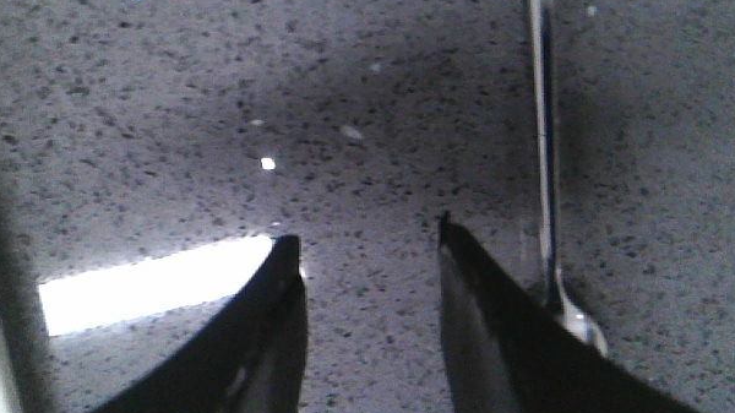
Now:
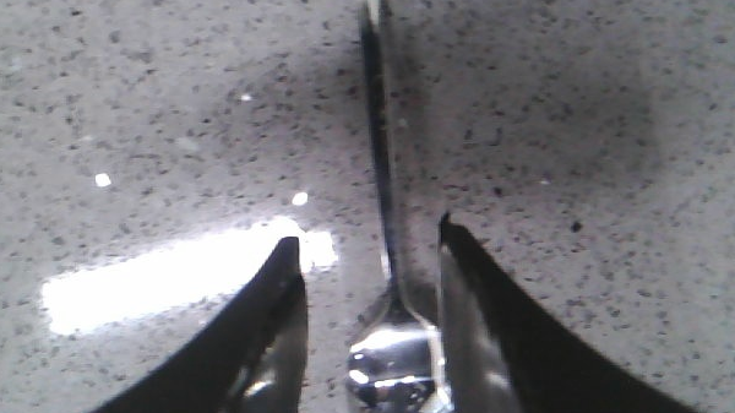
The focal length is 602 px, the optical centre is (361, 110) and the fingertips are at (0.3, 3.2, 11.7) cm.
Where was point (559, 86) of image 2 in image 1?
[707, 94]
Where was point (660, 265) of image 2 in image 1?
out of view
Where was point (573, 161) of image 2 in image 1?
[715, 164]
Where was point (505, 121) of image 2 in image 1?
[656, 125]
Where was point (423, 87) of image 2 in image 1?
[580, 89]
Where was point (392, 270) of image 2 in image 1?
[551, 263]
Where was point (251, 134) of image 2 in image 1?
[414, 125]
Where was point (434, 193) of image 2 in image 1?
[584, 191]
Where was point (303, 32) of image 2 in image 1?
[471, 30]
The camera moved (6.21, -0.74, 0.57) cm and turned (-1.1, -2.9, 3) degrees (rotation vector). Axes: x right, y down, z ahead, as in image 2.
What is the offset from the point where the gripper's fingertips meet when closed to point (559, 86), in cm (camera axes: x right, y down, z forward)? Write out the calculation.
Same point in image 1: (707, 94)
Lens distortion: small
Without the rotation = (707, 94) rotated by (1.1, 2.9, -3) degrees = (747, 62)
Shift in x = 747 - 559 = 188 px
Pixels from centre = 747 - 361 = 386 px
Depth = (focal length * move right - pixels from centre * move ahead) / shift = (602 * 6.21 - 386 * 0.57) / 188 = (3738.42 - 220.02) / 188 = 3518.4 / 188 = 18.7 cm
Right of the camera = (x - centre x) * depth / focal length = (559 - 361) * 18.7 / 602 = 6.2 cm
Down from the camera = (y - centre y) * depth / focal length = (86 - 110) * 18.7 / 602 = -0.7 cm
Offset = (right, down, depth) - fingertips = (6.2, -0.7, 18.7) - (0.3, 3.2, 11.7) = (5.9, -3.9, 7.0) cm
Is that point where the fingertips would close? no
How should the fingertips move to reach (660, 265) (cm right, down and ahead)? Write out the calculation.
Same point in image 1: out of view, so can't triangulate
Estimated depth: about 19.4 cm
Right of the camera = (x - centre x) * depth / focal length = (660 - 361) * 19.4 / 602 = 9.6 cm
Down from the camera = (y - centre y) * depth / focal length = (265 - 110) * 19.4 / 602 = 5.0 cm
Offset = (right, down, depth) - fingertips = (9.6, 5.0, 19.4) - (0.3, 3.2, 11.7) = (9.3, 1.8, 7.7) cm
Is that point where the fingertips would close? no
